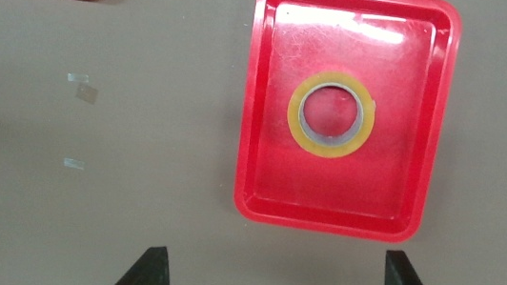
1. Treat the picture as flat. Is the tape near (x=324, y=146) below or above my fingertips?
Above
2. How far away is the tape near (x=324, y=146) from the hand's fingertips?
~34 centimeters
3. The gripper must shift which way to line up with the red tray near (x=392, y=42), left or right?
Right
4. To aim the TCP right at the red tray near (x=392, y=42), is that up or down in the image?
Up
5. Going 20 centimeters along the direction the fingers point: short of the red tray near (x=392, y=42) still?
Yes
